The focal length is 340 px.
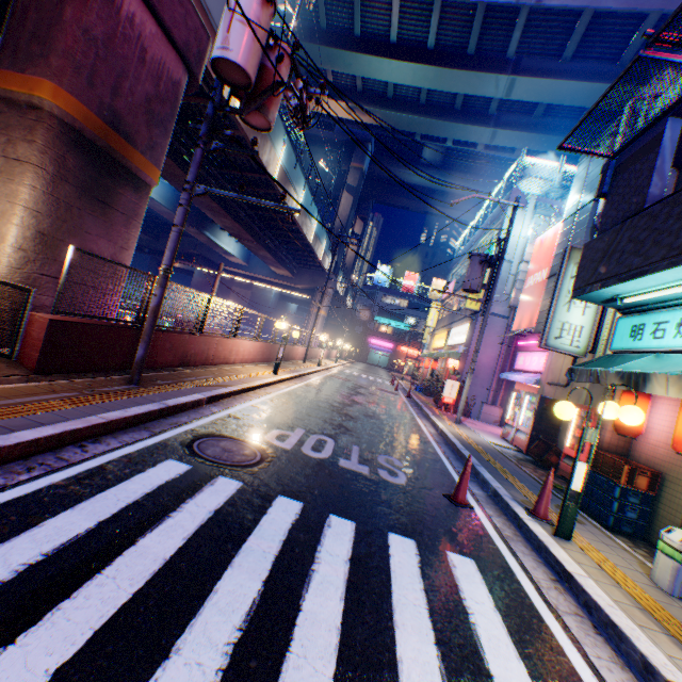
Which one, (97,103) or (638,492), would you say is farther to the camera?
(97,103)

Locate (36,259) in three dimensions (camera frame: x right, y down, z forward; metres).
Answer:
(-6.02, -1.61, 6.75)

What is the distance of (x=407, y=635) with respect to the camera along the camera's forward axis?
2703mm

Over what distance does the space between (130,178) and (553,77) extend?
2820 cm

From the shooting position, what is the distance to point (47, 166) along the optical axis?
21.4 ft

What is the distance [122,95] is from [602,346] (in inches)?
560

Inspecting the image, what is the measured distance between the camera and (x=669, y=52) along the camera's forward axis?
2106cm

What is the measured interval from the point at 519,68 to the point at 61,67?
2824 cm

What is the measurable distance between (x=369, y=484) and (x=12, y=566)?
433 centimetres

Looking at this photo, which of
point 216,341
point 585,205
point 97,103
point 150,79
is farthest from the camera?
point 585,205

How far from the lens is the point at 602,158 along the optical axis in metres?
7.30

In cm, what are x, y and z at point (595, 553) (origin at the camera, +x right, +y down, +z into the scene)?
(357, 299, 479)

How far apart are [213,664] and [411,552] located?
97.8 inches

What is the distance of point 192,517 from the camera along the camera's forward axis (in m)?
3.45

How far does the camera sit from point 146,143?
27.9 ft

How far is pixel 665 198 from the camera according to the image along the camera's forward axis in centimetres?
539

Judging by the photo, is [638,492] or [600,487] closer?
[638,492]

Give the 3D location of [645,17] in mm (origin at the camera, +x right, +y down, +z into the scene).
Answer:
(17621, -18732, 19750)

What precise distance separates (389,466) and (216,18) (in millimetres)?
14098

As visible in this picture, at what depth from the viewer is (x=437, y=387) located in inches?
781

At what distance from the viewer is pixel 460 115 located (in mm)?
29547

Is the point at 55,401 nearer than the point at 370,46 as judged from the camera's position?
Yes

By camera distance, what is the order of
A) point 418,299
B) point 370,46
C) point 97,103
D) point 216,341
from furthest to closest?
point 418,299, point 370,46, point 216,341, point 97,103
